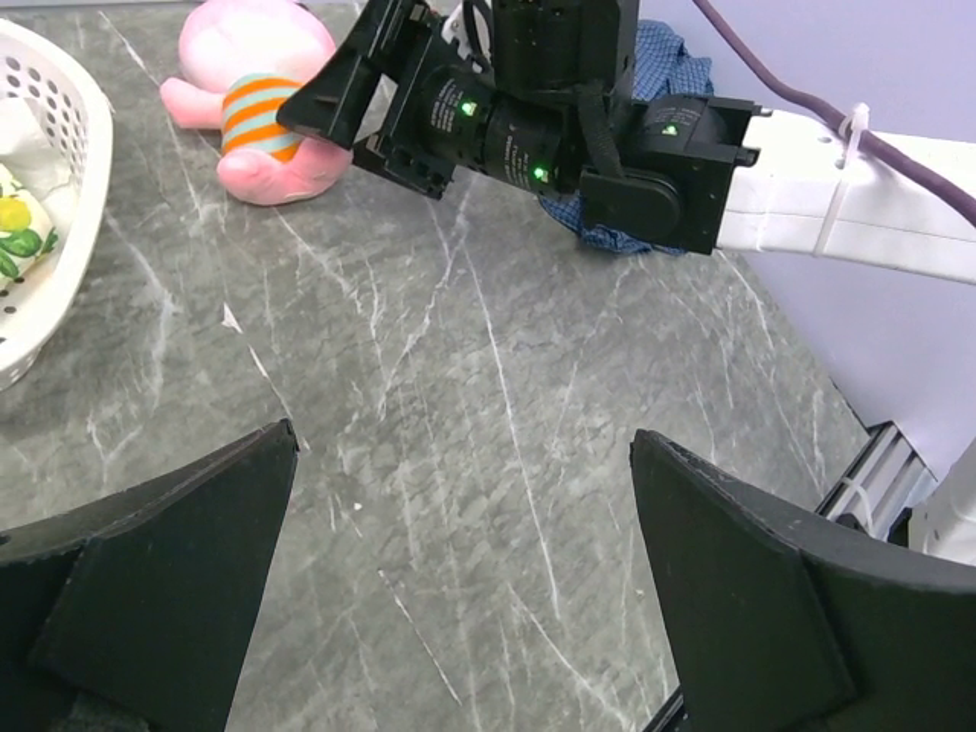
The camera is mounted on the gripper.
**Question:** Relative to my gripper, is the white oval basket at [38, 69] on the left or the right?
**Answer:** Left

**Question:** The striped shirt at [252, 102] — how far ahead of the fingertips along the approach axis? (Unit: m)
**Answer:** 0.341 meters

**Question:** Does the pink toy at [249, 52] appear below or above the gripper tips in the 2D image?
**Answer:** Above

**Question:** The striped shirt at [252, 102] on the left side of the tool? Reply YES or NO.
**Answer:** YES

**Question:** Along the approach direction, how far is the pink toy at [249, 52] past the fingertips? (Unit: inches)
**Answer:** 14.6 inches

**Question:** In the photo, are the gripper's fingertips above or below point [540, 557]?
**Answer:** Above

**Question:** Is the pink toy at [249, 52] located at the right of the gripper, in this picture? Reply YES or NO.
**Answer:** NO

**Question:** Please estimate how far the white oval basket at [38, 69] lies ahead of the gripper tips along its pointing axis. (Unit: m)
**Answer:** 0.275 meters

